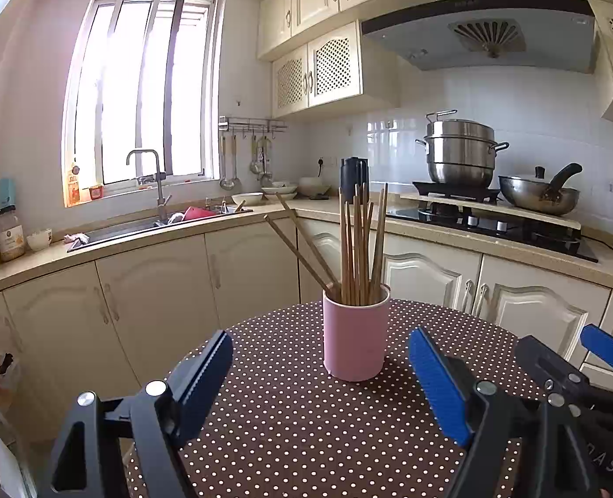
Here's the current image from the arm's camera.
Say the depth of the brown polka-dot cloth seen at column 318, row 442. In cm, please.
22.5 cm
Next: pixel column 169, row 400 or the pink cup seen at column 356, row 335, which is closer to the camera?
pixel column 169, row 400
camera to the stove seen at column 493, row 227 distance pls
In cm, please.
72.2 cm
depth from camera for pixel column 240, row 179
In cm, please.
163.3 cm
